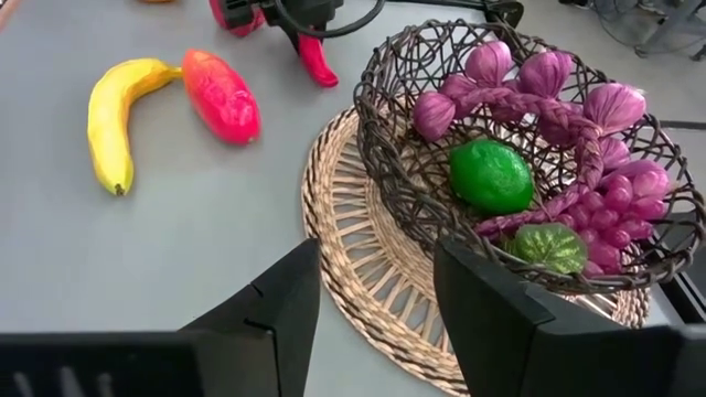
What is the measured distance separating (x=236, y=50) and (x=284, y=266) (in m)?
0.45

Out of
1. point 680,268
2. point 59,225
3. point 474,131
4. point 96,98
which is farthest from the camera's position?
point 474,131

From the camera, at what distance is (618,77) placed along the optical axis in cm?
233.5

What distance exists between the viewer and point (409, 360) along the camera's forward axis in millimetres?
284

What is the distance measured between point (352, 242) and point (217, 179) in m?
0.14

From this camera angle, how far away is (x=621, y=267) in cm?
28.3

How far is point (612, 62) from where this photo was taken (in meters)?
2.44

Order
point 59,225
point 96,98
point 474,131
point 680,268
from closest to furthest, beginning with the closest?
point 680,268 < point 59,225 < point 96,98 < point 474,131

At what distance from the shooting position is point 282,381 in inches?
2.58

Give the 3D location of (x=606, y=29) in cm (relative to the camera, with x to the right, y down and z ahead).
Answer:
(197.1, -128.4, 273.6)

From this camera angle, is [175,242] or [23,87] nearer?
[175,242]

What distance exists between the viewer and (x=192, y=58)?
366mm

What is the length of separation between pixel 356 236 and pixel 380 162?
0.299 ft

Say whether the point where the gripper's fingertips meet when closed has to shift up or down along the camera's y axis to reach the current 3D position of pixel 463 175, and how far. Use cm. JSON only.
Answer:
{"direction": "up", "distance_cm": 3.8}

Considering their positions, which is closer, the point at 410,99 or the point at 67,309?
the point at 67,309

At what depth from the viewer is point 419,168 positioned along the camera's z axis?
393mm

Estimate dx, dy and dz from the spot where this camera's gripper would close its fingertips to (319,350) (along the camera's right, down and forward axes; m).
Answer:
(-0.034, 0.101, 0.170)

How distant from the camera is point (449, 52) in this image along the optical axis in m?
0.42

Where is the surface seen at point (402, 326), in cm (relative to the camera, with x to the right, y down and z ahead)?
(4.3, 10.9, 29.8)

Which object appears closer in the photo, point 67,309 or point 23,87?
point 67,309

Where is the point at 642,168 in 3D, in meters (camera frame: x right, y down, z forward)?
(0.258, -0.025, 0.314)

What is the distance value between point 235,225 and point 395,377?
18.6 centimetres

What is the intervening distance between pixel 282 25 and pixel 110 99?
20.3cm

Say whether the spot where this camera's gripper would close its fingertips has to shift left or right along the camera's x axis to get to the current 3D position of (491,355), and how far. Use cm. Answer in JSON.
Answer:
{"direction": "right", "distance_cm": 1.8}

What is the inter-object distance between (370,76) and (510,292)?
268 mm

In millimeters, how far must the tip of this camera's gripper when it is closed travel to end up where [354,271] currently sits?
215

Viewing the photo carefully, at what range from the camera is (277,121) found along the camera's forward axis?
1.338 ft
